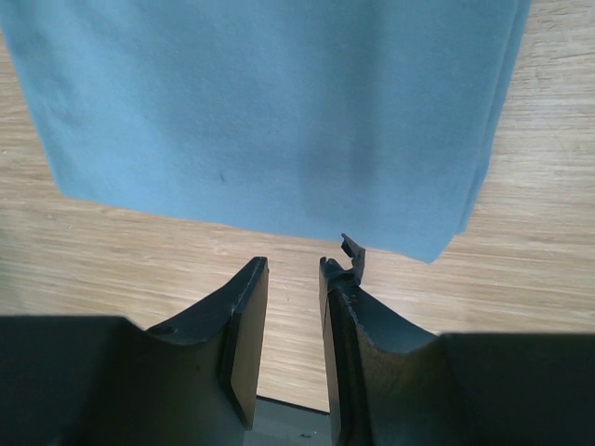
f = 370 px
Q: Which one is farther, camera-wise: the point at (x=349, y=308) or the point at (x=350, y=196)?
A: the point at (x=350, y=196)
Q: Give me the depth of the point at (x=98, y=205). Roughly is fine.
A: about 29 cm
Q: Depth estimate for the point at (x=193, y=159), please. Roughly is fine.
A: about 23 cm
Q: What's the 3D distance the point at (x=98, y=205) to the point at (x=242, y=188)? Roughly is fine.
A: about 14 cm
